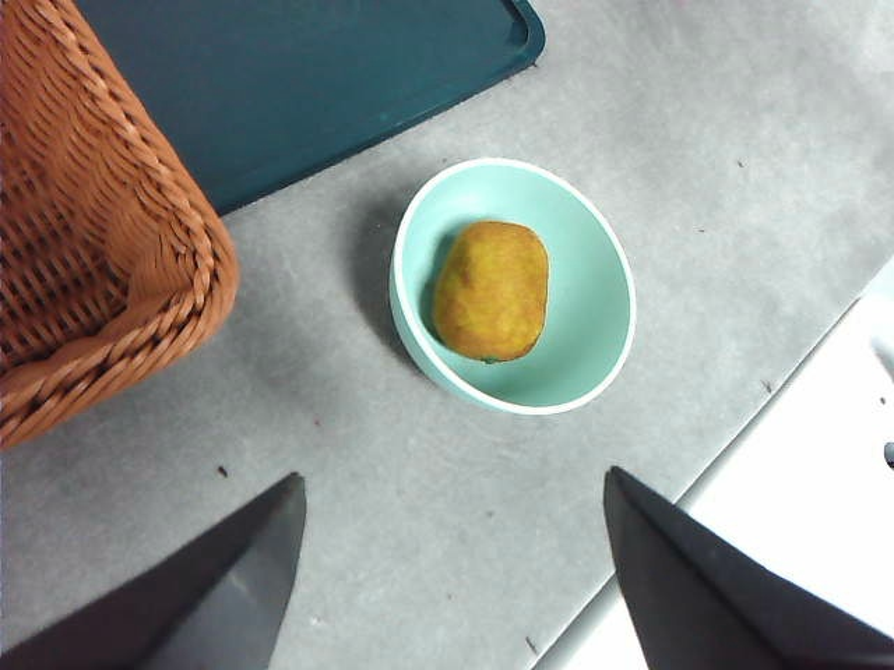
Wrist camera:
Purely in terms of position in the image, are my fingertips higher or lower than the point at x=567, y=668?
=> In the image, the fingertips appear higher than the point at x=567, y=668.
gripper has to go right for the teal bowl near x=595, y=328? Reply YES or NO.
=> YES
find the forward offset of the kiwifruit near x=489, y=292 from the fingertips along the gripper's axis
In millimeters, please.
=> Approx. 169 mm.
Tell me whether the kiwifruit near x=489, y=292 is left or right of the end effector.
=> My answer: right.
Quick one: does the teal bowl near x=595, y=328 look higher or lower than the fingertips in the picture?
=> The teal bowl near x=595, y=328 is higher in the picture.
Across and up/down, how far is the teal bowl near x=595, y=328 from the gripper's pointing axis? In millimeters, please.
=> You'd move 67 mm right and 35 mm down.
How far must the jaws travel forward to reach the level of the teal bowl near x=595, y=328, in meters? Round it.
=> 0.19 m in the pointing direction.
